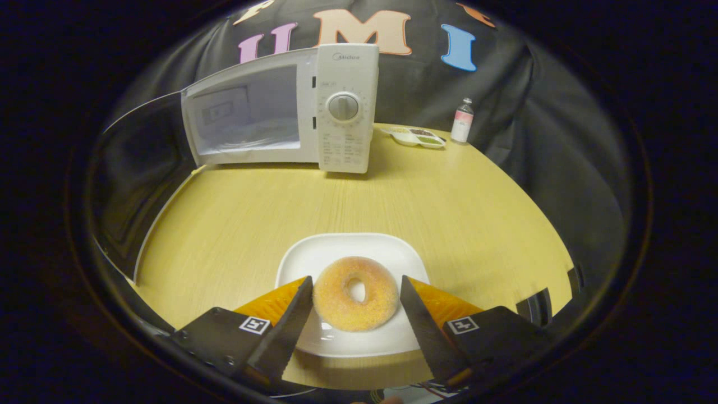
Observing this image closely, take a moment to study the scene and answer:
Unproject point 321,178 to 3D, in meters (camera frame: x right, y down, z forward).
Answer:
(-0.064, -0.052, 0.295)

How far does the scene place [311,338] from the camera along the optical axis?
0.346 feet

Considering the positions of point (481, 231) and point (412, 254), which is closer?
point (412, 254)

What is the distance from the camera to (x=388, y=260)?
174 mm

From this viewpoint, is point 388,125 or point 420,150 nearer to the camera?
point 420,150

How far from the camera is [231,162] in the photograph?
308mm

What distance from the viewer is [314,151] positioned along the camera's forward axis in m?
0.291

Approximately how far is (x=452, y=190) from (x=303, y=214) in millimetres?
248

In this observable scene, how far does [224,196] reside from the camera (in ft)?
0.817

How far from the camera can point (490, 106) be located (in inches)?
19.32

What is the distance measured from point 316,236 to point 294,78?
0.321 meters

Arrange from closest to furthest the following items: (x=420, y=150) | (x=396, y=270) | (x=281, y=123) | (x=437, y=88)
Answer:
1. (x=396, y=270)
2. (x=281, y=123)
3. (x=420, y=150)
4. (x=437, y=88)

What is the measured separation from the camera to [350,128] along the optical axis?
9.06 inches

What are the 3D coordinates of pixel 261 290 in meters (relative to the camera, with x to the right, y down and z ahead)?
(-0.097, 0.096, 0.139)

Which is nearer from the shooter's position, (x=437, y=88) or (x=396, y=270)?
(x=396, y=270)

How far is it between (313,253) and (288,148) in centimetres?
22.4

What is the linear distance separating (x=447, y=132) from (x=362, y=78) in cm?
59.4

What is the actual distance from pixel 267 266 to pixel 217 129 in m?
0.394

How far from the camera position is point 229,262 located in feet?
0.520

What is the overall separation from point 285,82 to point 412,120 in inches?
19.90

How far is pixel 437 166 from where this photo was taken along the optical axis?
0.349 m

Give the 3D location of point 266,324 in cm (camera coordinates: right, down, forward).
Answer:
(-4.9, 7.0, 6.5)

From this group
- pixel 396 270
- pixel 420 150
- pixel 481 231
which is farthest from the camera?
pixel 420 150
